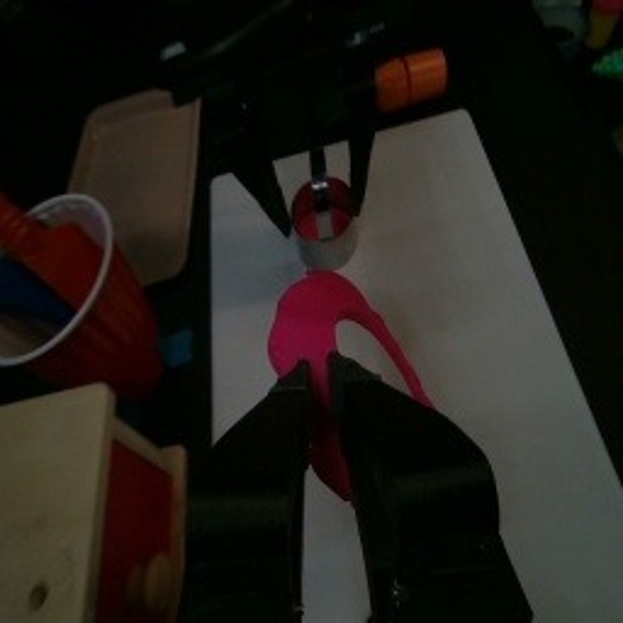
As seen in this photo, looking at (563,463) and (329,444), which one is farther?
(563,463)

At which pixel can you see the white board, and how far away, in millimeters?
(463,271), 302 millimeters

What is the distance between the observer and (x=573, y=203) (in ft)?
1.020

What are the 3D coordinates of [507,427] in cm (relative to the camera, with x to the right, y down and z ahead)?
(13.0, 5.6, 25.4)

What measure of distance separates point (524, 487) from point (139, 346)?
27.1cm

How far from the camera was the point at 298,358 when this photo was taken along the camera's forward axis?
0.460 feet

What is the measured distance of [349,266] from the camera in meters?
0.319

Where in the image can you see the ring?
(310, 320)

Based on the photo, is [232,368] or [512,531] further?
[232,368]

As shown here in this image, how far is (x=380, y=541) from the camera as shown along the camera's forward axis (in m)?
0.104

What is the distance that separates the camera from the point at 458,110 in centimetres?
36.7

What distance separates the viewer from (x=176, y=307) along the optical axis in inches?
13.01

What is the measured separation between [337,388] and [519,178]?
28.9cm

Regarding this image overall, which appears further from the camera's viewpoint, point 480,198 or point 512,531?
point 480,198

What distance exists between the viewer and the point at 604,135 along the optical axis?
330 millimetres

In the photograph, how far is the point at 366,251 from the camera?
1.057ft

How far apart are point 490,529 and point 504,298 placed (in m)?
0.247

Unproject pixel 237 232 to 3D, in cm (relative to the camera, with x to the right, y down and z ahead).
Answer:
(-7.1, -5.8, 35.2)
